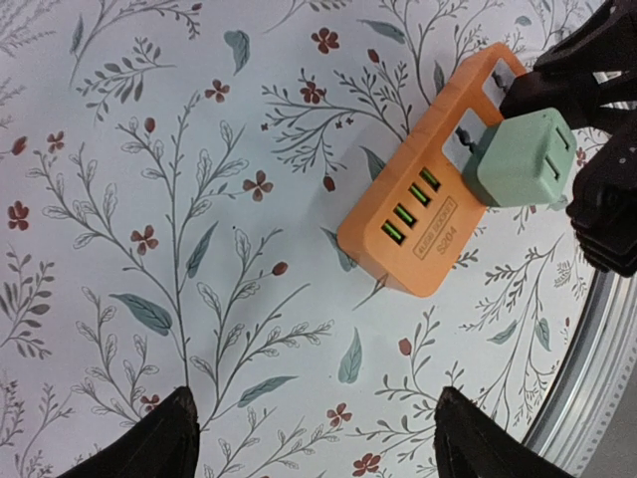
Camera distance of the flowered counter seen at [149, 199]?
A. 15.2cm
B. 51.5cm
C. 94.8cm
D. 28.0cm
A
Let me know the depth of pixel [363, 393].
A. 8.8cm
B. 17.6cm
B
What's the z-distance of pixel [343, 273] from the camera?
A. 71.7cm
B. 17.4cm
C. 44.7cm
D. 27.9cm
B
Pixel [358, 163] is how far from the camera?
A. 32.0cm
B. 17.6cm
B
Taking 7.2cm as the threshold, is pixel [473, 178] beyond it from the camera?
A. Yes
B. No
A
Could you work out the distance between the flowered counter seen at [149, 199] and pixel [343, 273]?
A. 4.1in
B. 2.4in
A
